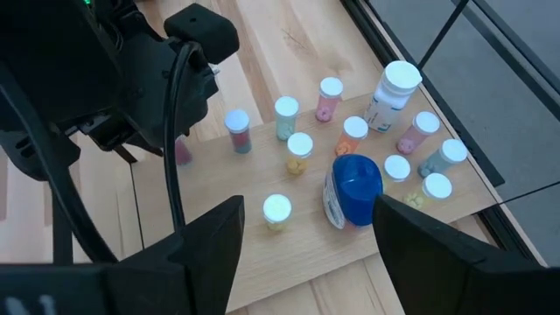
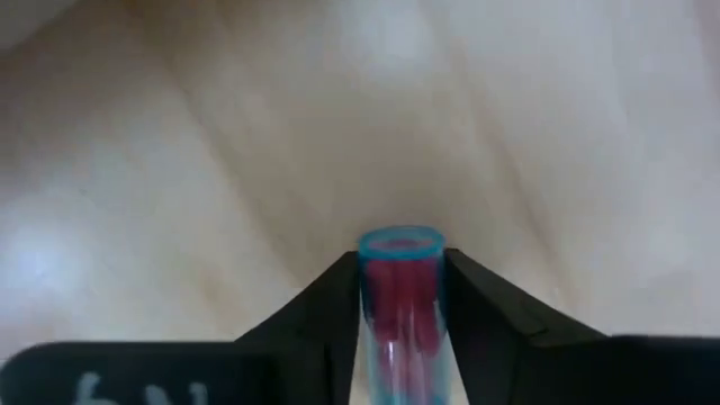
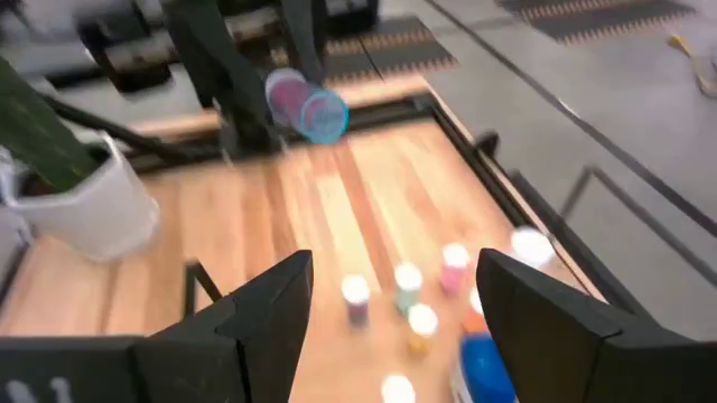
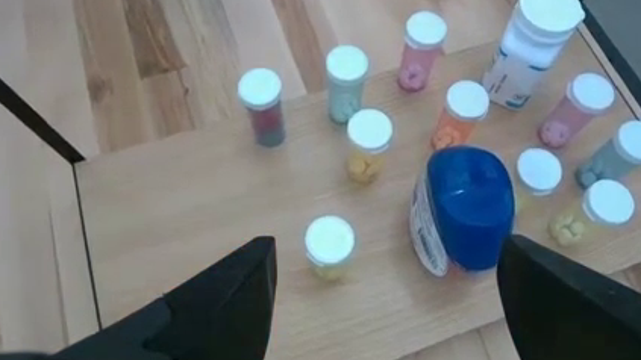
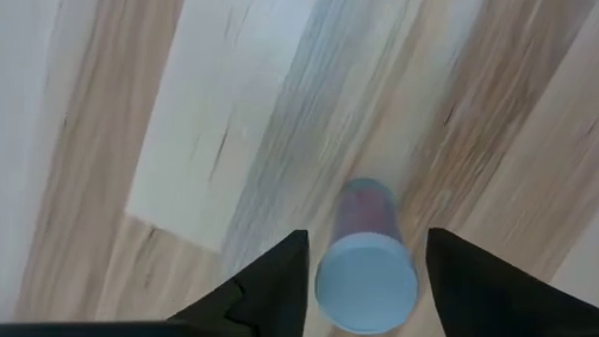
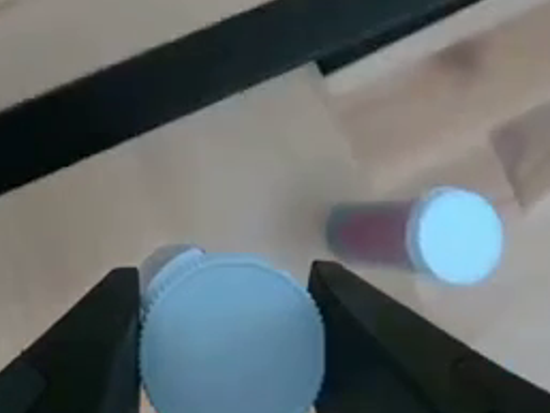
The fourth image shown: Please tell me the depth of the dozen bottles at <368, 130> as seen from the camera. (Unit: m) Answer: 0.292
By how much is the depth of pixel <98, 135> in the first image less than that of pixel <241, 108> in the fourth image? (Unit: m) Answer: 0.212
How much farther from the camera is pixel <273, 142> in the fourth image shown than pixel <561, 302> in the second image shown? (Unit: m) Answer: 0.238
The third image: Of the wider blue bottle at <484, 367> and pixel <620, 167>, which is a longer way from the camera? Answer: pixel <620, 167>
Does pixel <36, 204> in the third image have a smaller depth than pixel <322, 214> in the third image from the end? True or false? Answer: false
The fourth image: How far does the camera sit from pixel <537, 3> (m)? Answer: 0.300
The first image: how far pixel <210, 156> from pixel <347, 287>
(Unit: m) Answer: 0.228
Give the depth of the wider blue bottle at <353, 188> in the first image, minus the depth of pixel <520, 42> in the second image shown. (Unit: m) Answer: 0.153
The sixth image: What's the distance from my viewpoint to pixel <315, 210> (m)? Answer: 0.263
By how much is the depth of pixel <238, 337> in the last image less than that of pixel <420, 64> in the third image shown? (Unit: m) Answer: 2.337
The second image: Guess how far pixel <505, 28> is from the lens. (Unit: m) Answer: 0.094
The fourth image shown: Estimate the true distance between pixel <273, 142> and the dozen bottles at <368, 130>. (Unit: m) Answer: 0.087
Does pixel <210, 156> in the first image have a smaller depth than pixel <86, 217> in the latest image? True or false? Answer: false
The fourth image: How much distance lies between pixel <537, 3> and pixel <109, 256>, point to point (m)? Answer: 0.316
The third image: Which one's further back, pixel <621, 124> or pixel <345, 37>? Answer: pixel <621, 124>
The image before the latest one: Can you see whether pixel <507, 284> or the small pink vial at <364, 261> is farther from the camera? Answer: small pink vial at <364, 261>
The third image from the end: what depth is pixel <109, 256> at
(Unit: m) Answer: 0.327
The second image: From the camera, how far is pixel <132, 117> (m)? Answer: 0.099
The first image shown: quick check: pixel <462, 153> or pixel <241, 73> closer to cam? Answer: pixel <462, 153>
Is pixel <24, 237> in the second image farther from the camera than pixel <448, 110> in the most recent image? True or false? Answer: false
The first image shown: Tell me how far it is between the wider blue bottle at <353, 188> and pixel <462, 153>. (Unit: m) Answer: 0.140
